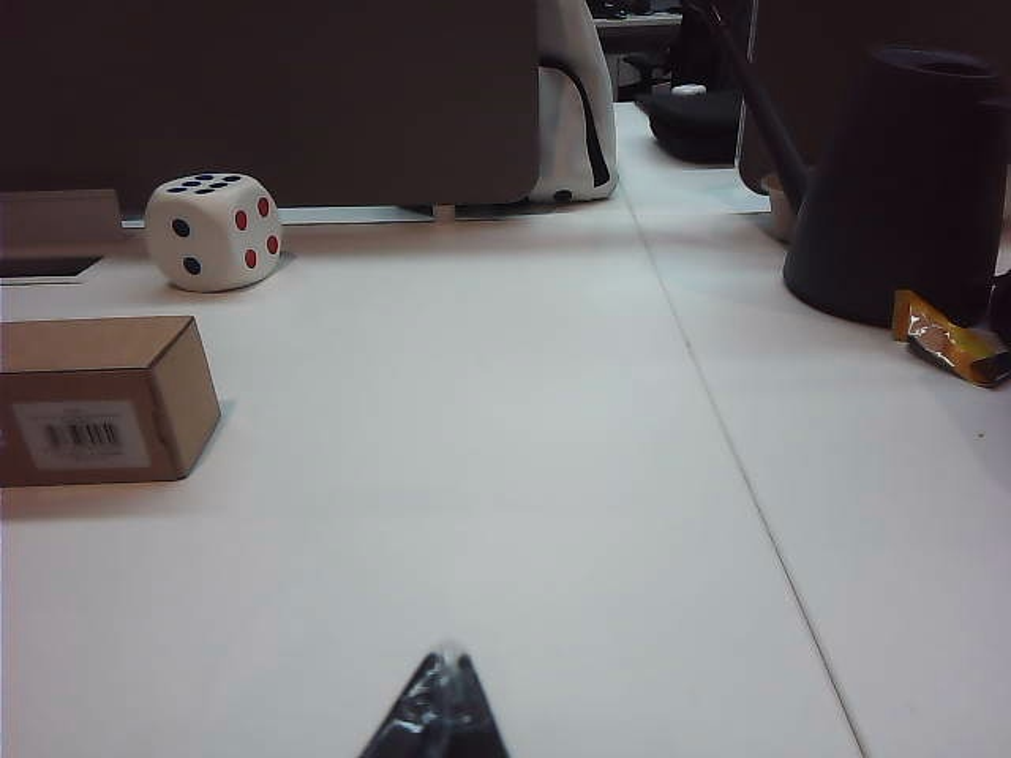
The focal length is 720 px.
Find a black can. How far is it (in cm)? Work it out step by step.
Pixel: (901, 174)
Endpoints: (874, 326), (942, 52)
Apparent size = √((942 - 874)² + (326 - 52)²) = 282 px
Physical size ≈ 18.9 cm
Depth = focal length · physical size / apparent size = 720 · 18.9 / 282 = 48.3 cm
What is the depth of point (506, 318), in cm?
54.6
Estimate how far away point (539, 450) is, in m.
0.393
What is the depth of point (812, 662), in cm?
27.0
